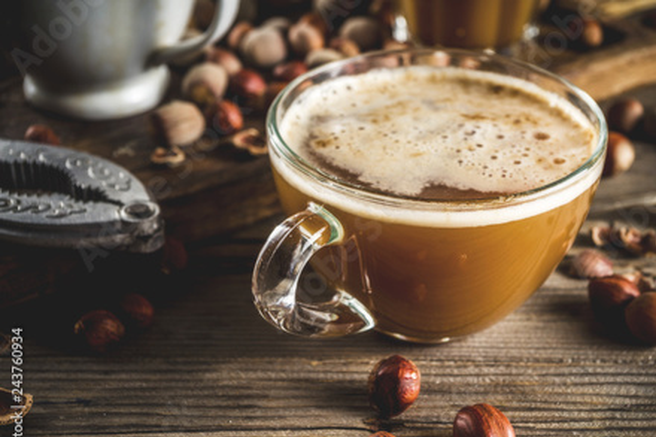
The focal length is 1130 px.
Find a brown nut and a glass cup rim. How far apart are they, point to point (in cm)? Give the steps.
Brown nut: at (483, 434), depth: about 32.0 cm
Glass cup rim: at (419, 200), depth: about 31.2 cm
Gap in the image plane: about 6.8 cm
Depth gap = 32.0 - 31.2 = 0.8 cm
Total distance = sqrt(gap in the image plane^2 + depth gap^2) = sqrt(6.8^2 + 0.8^2) = 6.8 cm
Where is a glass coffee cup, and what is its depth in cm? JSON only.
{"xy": [422, 193], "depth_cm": 33.2}
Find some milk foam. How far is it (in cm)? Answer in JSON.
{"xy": [437, 139], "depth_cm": 35.8}
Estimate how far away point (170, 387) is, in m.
0.350
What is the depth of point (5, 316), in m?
0.372
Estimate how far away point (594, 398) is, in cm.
34.9
